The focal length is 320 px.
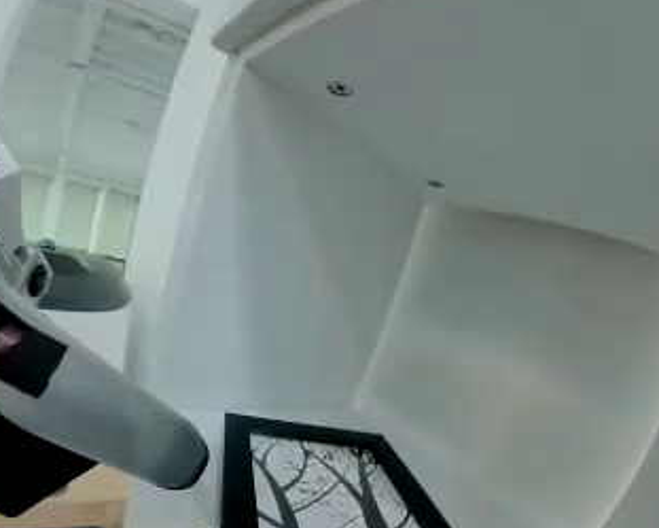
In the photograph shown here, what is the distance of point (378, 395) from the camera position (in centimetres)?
34.0

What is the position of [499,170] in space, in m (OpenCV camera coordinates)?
(0.121, -0.070, 0.237)

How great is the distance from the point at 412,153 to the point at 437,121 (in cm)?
5.4

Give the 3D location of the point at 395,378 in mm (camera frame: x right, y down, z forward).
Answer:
(74, 117, 334)

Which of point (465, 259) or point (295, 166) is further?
point (465, 259)

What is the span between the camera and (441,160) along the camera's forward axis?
0.25m

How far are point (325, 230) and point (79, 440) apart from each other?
8.67 inches

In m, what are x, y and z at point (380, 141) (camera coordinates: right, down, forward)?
(0.040, -0.093, 0.256)

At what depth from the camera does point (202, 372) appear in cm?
20.1

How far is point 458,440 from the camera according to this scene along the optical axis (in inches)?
10.72

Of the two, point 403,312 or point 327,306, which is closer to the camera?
point 327,306

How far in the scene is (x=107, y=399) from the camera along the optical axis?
0.260 ft

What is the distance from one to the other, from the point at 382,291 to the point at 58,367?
0.29 m

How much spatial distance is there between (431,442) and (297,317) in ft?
0.60

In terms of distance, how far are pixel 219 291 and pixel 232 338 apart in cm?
3.7

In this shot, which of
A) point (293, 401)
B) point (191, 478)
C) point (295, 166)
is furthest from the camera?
point (293, 401)

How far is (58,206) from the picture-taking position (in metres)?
3.18

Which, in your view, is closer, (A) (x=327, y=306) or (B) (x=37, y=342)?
(B) (x=37, y=342)

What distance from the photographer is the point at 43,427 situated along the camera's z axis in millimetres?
63

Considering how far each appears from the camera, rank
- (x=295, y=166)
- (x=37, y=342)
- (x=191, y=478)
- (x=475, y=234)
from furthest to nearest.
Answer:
1. (x=475, y=234)
2. (x=295, y=166)
3. (x=191, y=478)
4. (x=37, y=342)

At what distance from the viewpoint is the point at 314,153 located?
0.791 ft

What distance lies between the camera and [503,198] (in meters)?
0.28

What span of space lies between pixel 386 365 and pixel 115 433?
0.997ft
